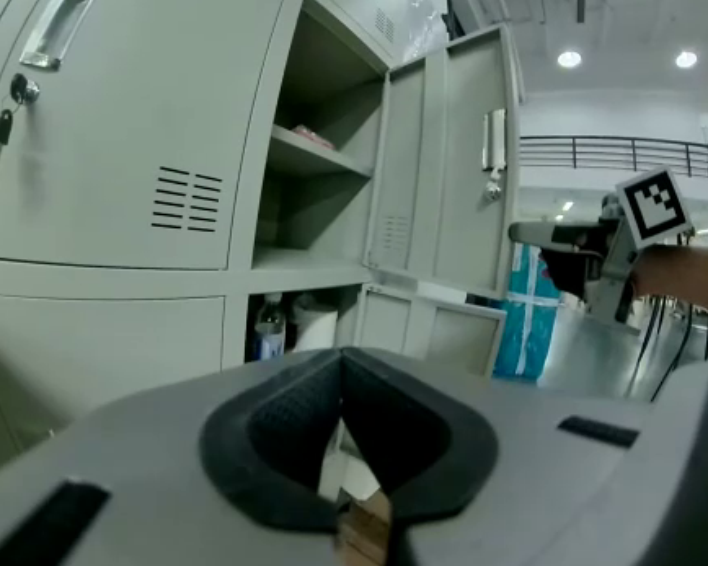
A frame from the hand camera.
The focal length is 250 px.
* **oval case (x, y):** can't see any oval case
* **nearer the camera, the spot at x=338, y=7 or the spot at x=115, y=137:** the spot at x=115, y=137
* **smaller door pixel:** x=434, y=328
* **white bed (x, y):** not found
